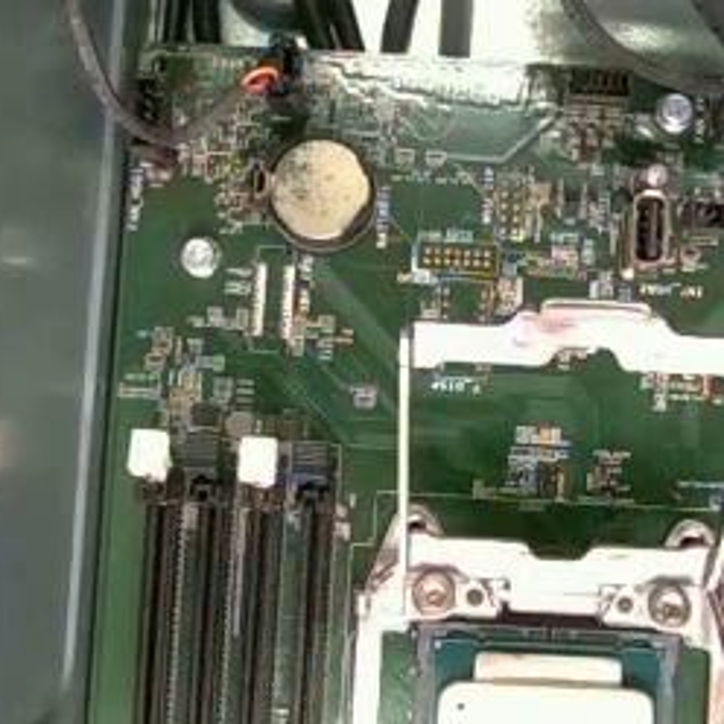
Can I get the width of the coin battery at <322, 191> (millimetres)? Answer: Around 22 mm.
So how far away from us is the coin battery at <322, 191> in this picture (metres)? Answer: Around 0.230 m.
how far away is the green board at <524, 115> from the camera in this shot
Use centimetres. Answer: Around 23.7 cm.
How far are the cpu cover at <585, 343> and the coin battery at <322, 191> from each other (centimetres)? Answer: Around 6.0 cm.
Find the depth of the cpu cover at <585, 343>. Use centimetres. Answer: Around 23.2 cm.
